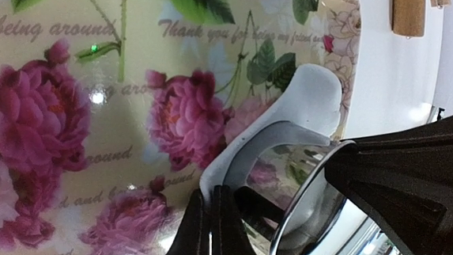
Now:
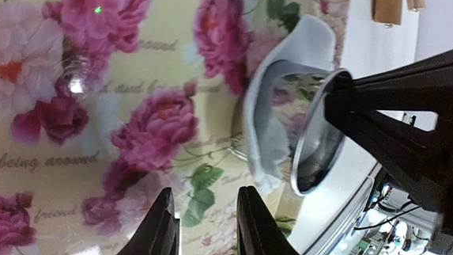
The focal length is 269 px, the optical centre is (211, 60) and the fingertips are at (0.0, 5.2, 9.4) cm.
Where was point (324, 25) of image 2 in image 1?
[326, 72]
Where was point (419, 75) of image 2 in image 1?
[430, 151]
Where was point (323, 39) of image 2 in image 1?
[326, 88]
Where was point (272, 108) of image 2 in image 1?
[256, 187]
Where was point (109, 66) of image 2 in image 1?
[61, 186]
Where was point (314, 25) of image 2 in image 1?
[313, 77]
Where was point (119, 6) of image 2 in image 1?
[56, 130]
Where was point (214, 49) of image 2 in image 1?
[180, 142]
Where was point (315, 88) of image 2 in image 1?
[306, 165]
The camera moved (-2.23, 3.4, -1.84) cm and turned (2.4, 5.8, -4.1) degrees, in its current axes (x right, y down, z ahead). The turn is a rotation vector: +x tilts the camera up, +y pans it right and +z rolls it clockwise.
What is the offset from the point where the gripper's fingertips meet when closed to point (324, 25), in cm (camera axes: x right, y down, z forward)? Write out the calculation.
In image 1: (326, 72)
Lens distortion: small
Corrected for the turn = (326, 72) rotated by (-2.4, -5.8, 4.1) degrees = (294, 90)
Parallax in y = 90 - 25 = 65 px
Pixels from centre = 90 - 60 = 30 px
Depth = (focal length * move down - pixels from centre * move ahead) / parallax = (269 * 3.4 - 30 * (-1.84)) / 65 = (914.6 - (-55.2)) / 65 = 969.8 / 65 = 14.9 cm
Right of the camera ≈ 6.7 cm
Down from the camera ≈ -2.1 cm
Offset = (right, down, depth) - fingertips = (6.7, -2.1, 14.9) - (0.0, 5.2, 9.4) = (6.7, -7.3, 5.5) cm
Would the fingertips close on that exact spot? no
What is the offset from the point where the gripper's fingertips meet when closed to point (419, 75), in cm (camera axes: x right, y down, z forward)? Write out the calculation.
In image 1: (430, 151)
Lens distortion: too large to triangulate
Estimated depth ≈ 9.3 cm
Right of the camera ≈ 9.0 cm
Down from the camera ≈ 0.6 cm
Offset = (right, down, depth) - fingertips = (9.0, 0.6, 9.3) - (0.0, 5.2, 9.4) = (9.0, -4.6, -0.1) cm
Would the fingertips close on that exact spot? no
